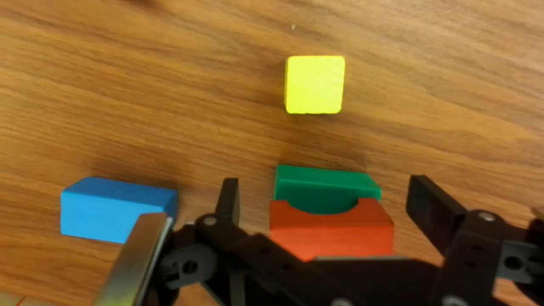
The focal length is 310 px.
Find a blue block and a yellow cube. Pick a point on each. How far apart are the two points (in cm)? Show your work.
Blue block: pixel (104, 203), depth: about 18.1 cm
Yellow cube: pixel (314, 72), depth: about 16.2 cm
Offset in the image plane: about 13.8 cm
Depth offset = 18.1 - 16.2 = 1.9 cm
Straight-line distance = sqrt(offset in the image plane^2 + depth offset^2) = sqrt(13.8^2 + 1.9^2) = 13.9 cm
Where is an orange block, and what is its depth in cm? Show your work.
Pixel: (350, 234)
Edges: (270, 231), (393, 227)
Span in the image = sqrt((393 - 270)^2 + (231 - 227)^2) = 123 px
Real span: about 6.2 cm
Depth = focal length * real span / span in the image = 310 * 6.2 / 123 = 15.6 cm
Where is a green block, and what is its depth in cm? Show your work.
Pixel: (321, 191)
Edges: (275, 186), (380, 197)
Span in the image = sqrt((380 - 275)^2 + (197 - 186)^2) = 106 px
Real span: about 6.1 cm
Depth = focal length * real span / span in the image = 310 * 6.1 / 106 = 17.8 cm
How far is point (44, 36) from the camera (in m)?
0.187
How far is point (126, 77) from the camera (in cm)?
19.3
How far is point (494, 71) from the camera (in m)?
0.188
